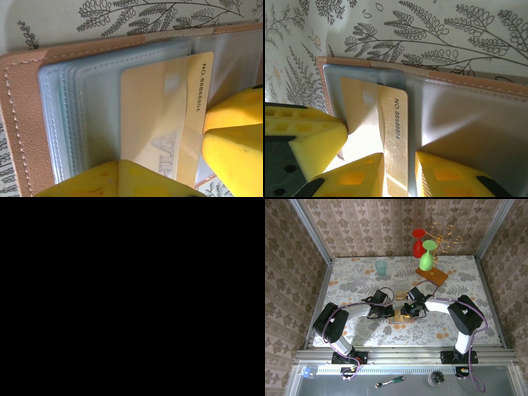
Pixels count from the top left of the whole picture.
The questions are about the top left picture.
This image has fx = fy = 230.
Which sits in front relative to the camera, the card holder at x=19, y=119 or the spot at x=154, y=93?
The card holder at x=19, y=119 is closest.
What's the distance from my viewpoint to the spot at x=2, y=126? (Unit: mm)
The spot at x=2, y=126 sits about 72 mm away.
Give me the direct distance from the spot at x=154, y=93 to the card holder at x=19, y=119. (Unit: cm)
Roughly 5.3 cm.
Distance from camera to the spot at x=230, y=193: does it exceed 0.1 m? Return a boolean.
True
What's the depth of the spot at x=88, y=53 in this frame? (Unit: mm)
Somewhere near 81 mm.
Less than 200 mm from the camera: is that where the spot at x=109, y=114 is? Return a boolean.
True
